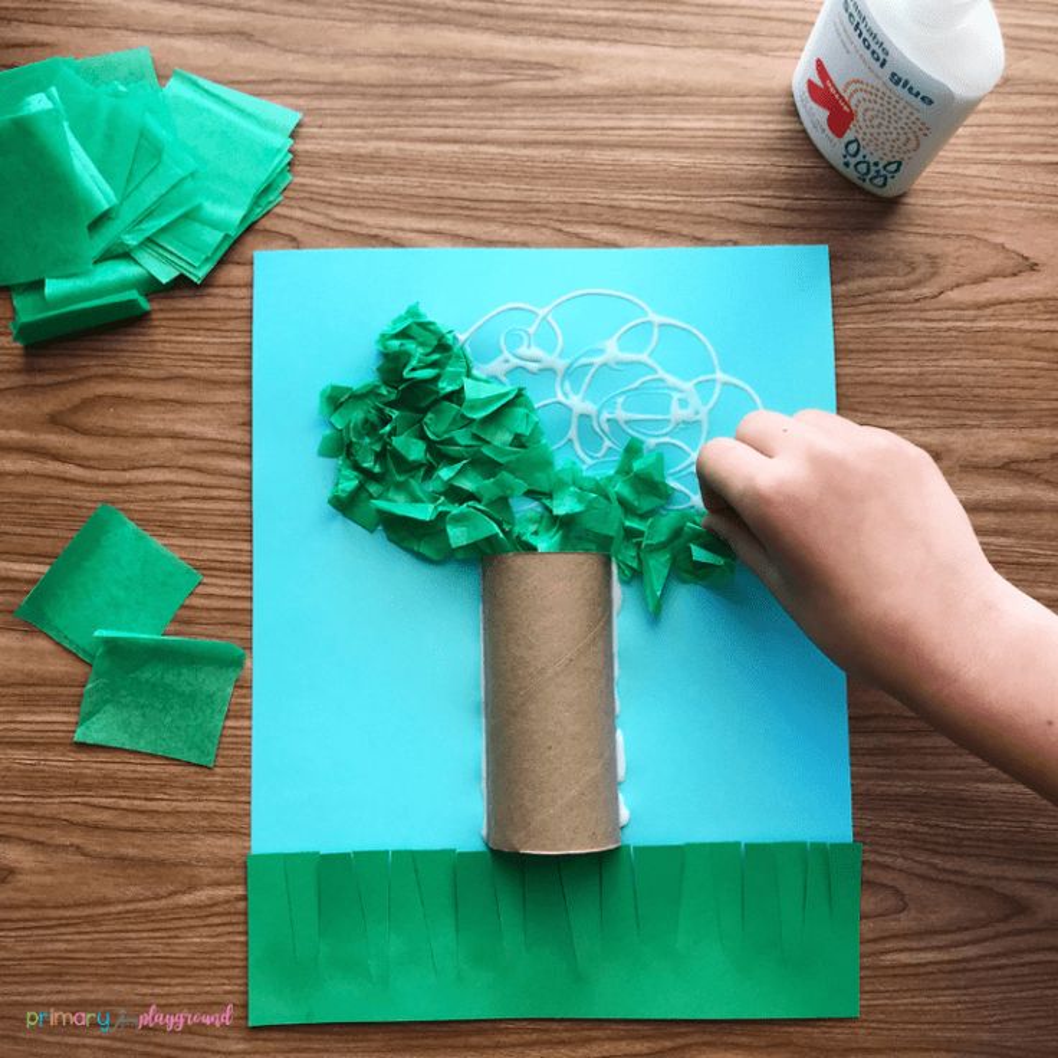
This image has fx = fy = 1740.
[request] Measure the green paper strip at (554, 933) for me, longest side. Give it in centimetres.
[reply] 21.8
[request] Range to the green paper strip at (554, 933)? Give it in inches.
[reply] 24.7
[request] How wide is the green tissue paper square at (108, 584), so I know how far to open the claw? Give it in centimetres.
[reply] 4.2
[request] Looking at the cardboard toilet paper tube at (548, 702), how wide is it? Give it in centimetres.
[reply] 4.4
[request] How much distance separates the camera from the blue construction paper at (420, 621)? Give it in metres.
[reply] 0.636
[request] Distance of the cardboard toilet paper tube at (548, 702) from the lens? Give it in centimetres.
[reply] 60.4
